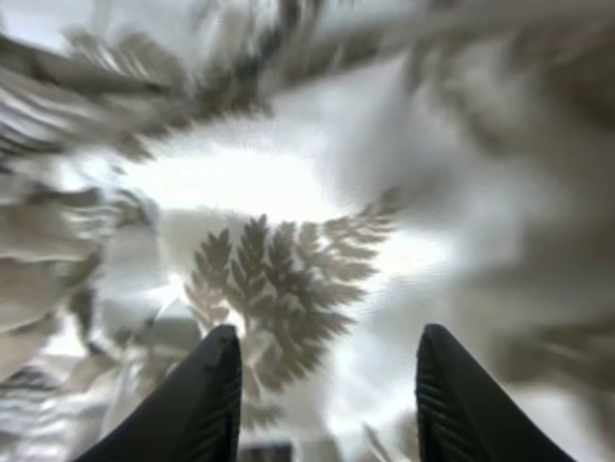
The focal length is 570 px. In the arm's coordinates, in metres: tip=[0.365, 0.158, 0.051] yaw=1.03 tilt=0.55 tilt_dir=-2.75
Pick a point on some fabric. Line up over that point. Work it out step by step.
Fabric: at (157, 70)
Going straight down, the gripper lands at: (435, 269)
Gap right in the picture ≈ -0.094 m
Gap up in the picture ≈ 0.054 m
Picture right, in the arm's axes = (cos(yaw), sin(yaw)) = (cos(1.03), sin(1.03)) = (0.515, 0.857)
Picture up, in the arm's axes = (-sin(yaw), cos(yaw)) = (-0.857, 0.515)
Move = gap right · picture right + gap up · picture up = -0.094 · (0.515, 0.857) + 0.054 · (-0.857, 0.515) = (-0.095, -0.053) m
Target = tip + move = (0.365, 0.158) + (-0.095, -0.053) = (0.270, 0.105) m
Length of the move = √((-0.095)² + (-0.053)²) = 0.109 m
Lined up to begin with (within 0.02 m)? 0.109 ≥ 0.02, so no
